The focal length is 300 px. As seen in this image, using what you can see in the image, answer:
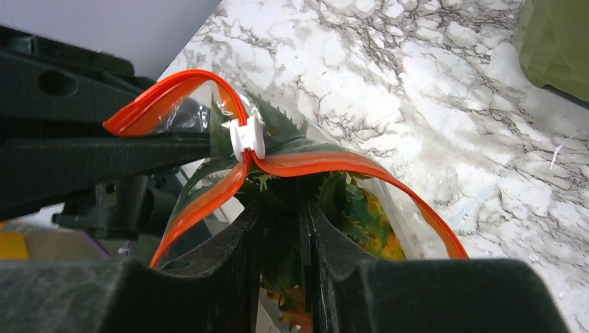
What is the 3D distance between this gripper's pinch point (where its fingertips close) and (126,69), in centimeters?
10.7

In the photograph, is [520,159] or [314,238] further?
[520,159]

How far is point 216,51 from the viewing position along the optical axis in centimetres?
50.0

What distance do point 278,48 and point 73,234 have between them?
47.9cm

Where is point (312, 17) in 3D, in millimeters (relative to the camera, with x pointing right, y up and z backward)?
(22, 219, -434)

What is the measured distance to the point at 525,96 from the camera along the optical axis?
29.5cm

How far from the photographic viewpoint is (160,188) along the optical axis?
420mm

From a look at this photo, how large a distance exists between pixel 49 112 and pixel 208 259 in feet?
0.236

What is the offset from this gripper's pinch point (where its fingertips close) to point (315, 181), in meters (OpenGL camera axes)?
(0.016, 0.012, 0.000)

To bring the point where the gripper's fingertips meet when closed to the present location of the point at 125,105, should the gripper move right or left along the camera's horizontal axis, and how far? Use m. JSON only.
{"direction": "left", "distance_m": 0.056}

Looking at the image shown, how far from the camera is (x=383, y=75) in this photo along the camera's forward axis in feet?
1.193

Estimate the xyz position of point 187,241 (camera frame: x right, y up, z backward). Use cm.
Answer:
(-14.9, -10.0, -41.0)

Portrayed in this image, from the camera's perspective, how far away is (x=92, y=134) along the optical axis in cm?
10.6

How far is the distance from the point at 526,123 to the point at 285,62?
300 mm

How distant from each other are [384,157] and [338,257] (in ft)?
0.906

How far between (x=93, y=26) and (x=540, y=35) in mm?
570

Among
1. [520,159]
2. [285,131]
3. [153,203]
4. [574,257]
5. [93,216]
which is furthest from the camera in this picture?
[153,203]

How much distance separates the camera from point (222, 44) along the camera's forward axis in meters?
0.498

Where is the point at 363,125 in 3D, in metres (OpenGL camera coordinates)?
(0.079, 0.051, -0.357)

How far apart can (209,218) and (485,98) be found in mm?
361

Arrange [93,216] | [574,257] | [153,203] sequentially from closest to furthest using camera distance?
[574,257]
[93,216]
[153,203]

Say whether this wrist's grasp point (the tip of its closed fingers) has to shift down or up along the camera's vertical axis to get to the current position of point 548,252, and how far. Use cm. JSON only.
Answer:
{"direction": "down", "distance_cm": 5.4}

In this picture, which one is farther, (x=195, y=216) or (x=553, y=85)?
(x=553, y=85)

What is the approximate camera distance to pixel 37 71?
92 millimetres

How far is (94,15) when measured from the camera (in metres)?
0.458

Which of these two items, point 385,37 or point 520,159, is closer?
point 520,159

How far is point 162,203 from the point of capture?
383 millimetres
